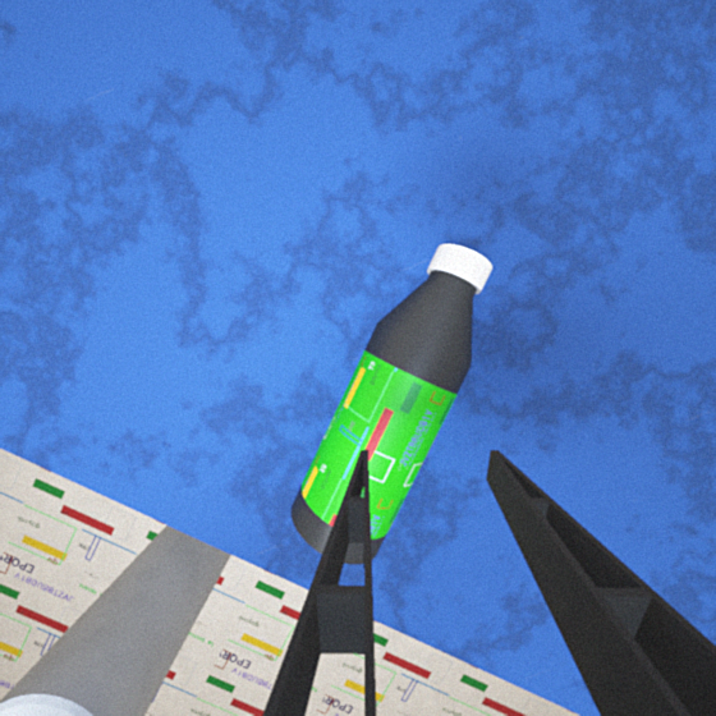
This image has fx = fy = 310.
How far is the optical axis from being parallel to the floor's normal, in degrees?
6
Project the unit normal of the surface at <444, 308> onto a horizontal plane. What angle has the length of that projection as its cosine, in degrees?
65
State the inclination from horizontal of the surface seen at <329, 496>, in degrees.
31
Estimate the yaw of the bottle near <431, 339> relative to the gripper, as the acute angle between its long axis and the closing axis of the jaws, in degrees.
65
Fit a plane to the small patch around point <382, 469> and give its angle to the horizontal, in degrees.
7
